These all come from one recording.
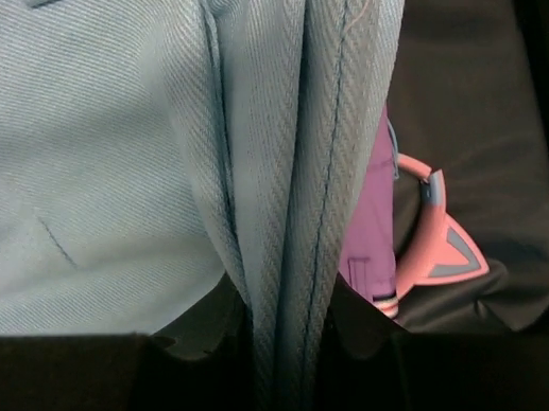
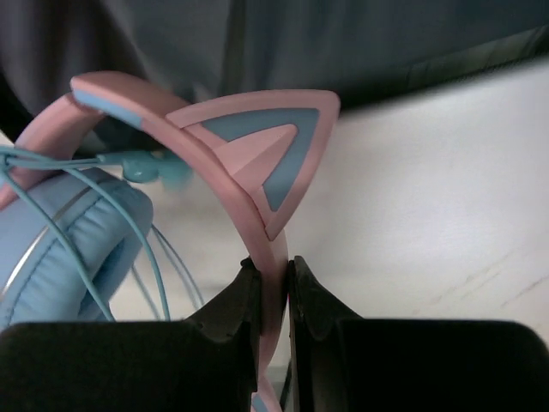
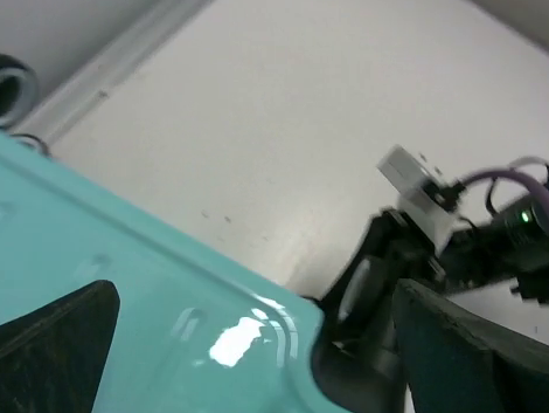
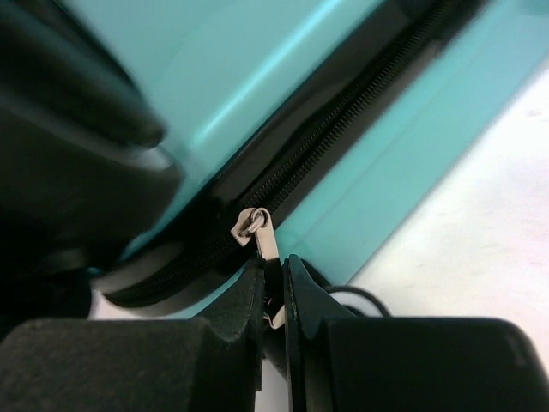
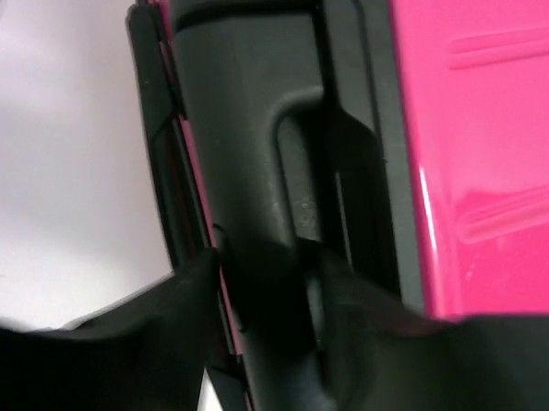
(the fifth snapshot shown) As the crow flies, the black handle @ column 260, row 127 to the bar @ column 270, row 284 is 5 centimetres.
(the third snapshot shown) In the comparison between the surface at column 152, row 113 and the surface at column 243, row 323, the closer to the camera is the surface at column 243, row 323.
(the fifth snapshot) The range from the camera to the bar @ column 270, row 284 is 12 centimetres.
